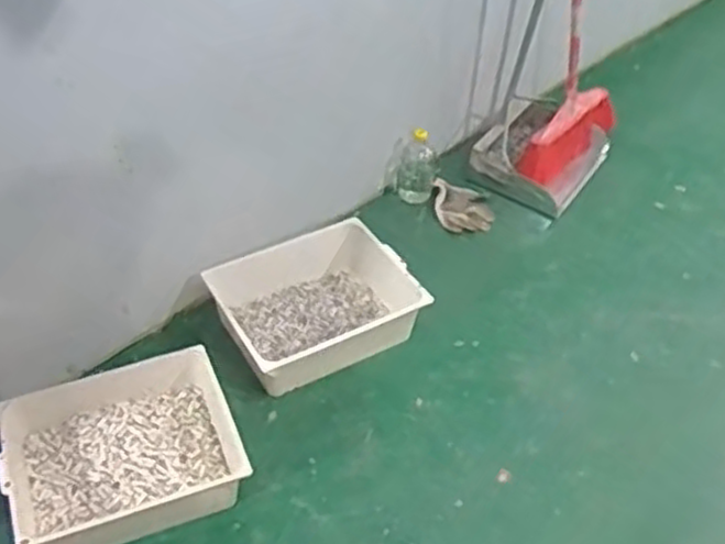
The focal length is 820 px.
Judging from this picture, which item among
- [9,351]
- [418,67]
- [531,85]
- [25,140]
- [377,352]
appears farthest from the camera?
[531,85]

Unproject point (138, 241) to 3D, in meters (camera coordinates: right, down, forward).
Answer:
(-0.413, -0.056, 1.472)

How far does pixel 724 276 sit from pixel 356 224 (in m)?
0.770

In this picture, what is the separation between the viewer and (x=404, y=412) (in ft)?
4.766

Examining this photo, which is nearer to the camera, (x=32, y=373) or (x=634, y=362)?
(x=32, y=373)

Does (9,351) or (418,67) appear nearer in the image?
(9,351)

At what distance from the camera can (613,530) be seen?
132.9 centimetres

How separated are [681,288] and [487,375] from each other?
1.538 feet

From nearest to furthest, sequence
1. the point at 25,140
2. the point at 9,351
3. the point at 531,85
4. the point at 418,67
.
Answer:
1. the point at 25,140
2. the point at 9,351
3. the point at 418,67
4. the point at 531,85

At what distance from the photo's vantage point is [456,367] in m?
1.551

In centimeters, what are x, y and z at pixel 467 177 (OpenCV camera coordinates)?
(24.4, -22.4, 196.7)

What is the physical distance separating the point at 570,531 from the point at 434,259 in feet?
2.270

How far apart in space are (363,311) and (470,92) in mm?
654

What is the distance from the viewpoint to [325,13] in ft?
5.058

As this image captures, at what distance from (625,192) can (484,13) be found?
1.706 ft

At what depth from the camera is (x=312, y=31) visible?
1.542 meters

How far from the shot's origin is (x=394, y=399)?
1475 millimetres

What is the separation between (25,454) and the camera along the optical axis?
131.4 centimetres

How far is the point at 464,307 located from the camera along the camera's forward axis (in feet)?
5.565

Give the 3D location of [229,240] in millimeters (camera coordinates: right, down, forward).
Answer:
(-267, -63, 1613)

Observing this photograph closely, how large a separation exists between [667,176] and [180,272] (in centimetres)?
118.2

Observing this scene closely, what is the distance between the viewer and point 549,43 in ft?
6.653

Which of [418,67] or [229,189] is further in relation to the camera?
[418,67]
